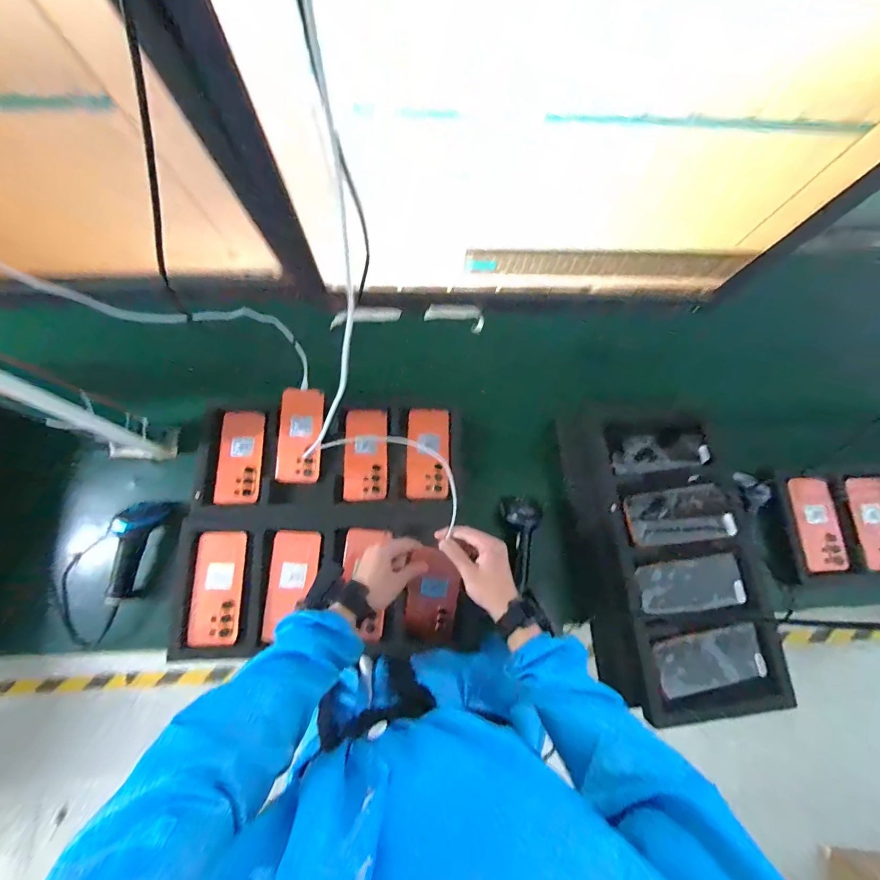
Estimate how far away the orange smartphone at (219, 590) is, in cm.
64.6
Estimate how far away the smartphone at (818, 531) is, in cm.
75.7
